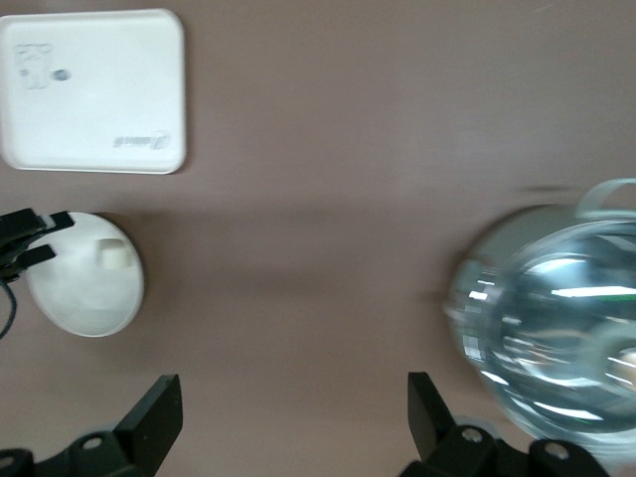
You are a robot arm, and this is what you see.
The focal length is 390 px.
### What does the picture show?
A robot's wrist view looks down on a plain brownish surface with a pot under a clear glass lid, a white round lid-like disc held by a black gripper, and a flat white rectangular item.

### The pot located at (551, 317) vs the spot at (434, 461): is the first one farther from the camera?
Yes.

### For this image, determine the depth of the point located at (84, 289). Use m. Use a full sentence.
The point located at (84, 289) is at a depth of 0.615 meters.

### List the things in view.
A pot with a glass lid, a white round disc with a knob, a flat white rectangular item, and black gripper parts.

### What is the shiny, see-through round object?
A glass pot lid

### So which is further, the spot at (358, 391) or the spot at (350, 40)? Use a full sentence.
Out of the spot at (358, 391) and the spot at (350, 40), the one further from the camera is the spot at (358, 391).

